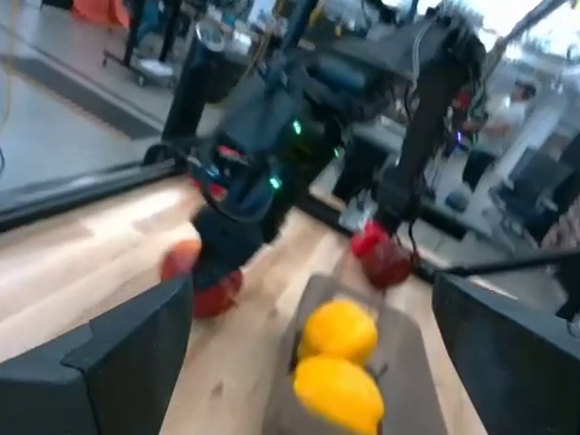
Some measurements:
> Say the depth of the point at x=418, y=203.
28.7 in
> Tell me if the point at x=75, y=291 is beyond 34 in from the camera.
No
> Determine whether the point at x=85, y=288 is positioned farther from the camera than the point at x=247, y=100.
Yes
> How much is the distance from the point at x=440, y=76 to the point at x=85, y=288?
20.3 in
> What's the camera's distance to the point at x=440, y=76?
21.3 in
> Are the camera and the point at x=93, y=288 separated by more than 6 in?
Yes
